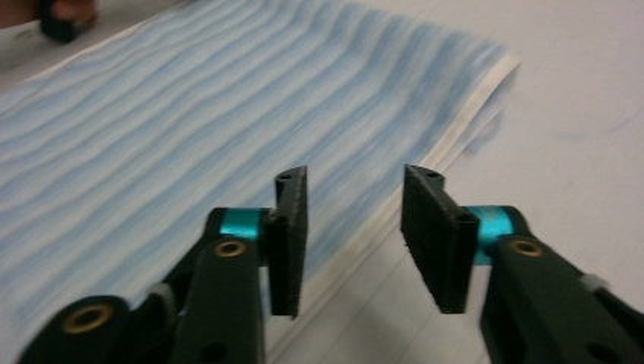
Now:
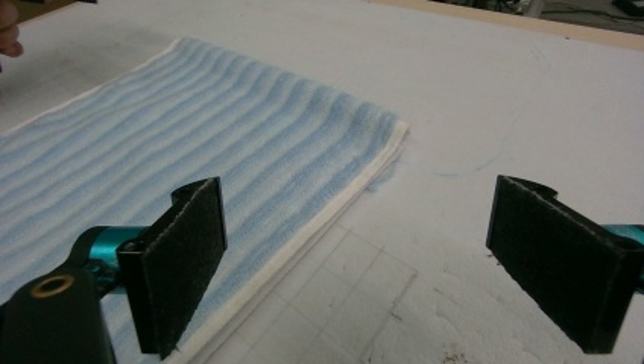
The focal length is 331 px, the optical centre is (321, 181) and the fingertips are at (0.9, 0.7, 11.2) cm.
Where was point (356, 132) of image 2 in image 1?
[443, 75]
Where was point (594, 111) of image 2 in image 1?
out of view
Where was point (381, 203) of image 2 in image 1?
[482, 169]
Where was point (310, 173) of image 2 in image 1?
[395, 130]
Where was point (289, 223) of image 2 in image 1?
[372, 192]
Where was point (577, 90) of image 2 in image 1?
out of view
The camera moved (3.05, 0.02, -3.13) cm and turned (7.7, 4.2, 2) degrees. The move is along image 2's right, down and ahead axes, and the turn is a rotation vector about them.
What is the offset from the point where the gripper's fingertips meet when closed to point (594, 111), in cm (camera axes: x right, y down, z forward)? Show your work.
Match in image 1: out of view, so can't triangulate
Estimated depth ~ 21.5 cm
Right of the camera ~ 17.9 cm
Down from the camera ~ -4.6 cm
From the fingertips = (right, down, depth) - fingertips = (17.9, -4.6, 21.5) - (0.9, 0.7, 11.2) = (17.0, -5.3, 10.3) cm
If I closed now, would that point be between the fingertips? no
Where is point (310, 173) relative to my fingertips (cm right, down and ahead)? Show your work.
Match in image 1: (395, 130)
Lens distortion: small
Corrected for the turn = (395, 130) rotated by (-7.7, -4.2, -2) degrees = (368, 173)
Disparity in x = 368 - 310 = 58 px
Pixels from centre = 368 - 321 = 47 px
Depth = (focal length * move right - pixels from centre * move ahead) / disparity = (331 * 3.05 - 47 * (-3.13)) / 58 = (1009.55 - (-147.11)) / 58 = 1156.66 / 58 = 19.9 cm
Right of the camera = (x - centre x) * depth / focal length = (310 - 321) * 19.9 / 331 = -0.7 cm
Down from the camera = (y - centre y) * depth / focal length = (173 - 181) * 19.9 / 331 = -0.5 cm
From the fingertips = (right, down, depth) - fingertips = (-0.7, -0.5, 19.9) - (0.9, 0.7, 11.2) = (-1.6, -1.2, 8.7) cm
If I closed now, would that point be between the fingertips? no
